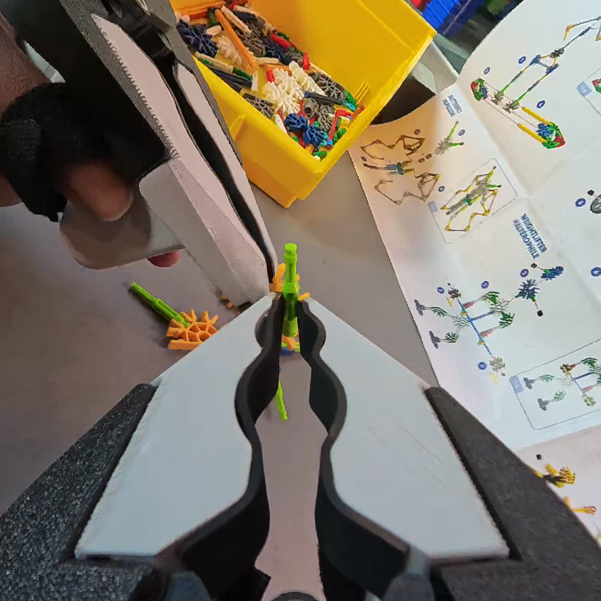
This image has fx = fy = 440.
**Question:** Guess how far the green rod seen at [289, 278] is from the lens. Measure in m. Reply in plain English.
**Answer:** Maybe 0.151 meters.

**Question:** how far is it the spot at pixel [221, 199] to the green rod seen at [289, 278]
Measure in m. Reply in plain English.
**Answer:** Close to 0.034 meters.

**Question:** Q: distance between the spot at pixel [123, 260] and the spot at pixel [582, 49]? Measure in m. Reply in plain English.
**Answer:** The distance is about 0.418 meters.

**Question:** Is the spot at pixel [123, 260] less than 0.32 meters out from the lens?
**Answer:** yes

**Question:** Estimate how far from the lens the spot at pixel [96, 580] is. Measure in m. Reply in plain English.
**Answer:** Roughly 0.056 meters from the viewpoint.

**Question:** Need the camera-distance difference: the spot at pixel [593, 370] minus the spot at pixel [221, 199]. Measure in m. Reply in plain English.
**Answer:** It's 0.165 meters deeper.

**Question:** Not the pixel distance, the real one: how far is the spot at pixel [301, 580] from the spot at pixel [593, 370]? Measure in m. Reply in plain English.
**Answer:** Approximately 0.252 meters.

